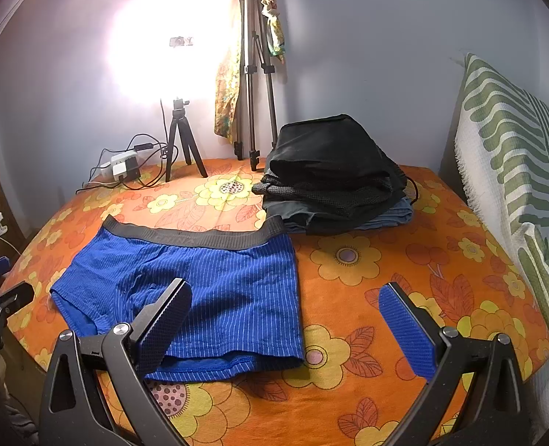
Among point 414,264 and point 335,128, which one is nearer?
point 414,264

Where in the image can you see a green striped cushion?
(517, 177)

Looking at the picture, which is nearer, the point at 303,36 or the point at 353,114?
the point at 303,36

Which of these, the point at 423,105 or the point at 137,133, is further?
the point at 137,133

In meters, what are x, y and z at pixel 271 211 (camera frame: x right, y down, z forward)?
(-0.005, -0.018, 0.344)

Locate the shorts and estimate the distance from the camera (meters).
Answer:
[216,291], 0.246 meters

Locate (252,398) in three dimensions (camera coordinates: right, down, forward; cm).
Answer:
(-2.2, 16.3, 16.2)

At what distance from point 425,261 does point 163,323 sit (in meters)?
0.347

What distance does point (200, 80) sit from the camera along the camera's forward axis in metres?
0.476

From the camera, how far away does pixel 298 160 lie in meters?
0.310

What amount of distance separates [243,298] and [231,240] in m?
0.107

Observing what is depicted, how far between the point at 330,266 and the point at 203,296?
0.547 ft

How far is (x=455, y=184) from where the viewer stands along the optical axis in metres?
0.477

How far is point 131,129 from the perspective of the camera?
0.562 m

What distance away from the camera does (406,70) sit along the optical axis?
423 millimetres

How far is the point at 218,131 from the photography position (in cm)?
54.3

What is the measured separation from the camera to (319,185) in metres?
0.330

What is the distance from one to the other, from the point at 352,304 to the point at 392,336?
0.064 m

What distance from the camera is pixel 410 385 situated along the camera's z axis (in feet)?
0.501
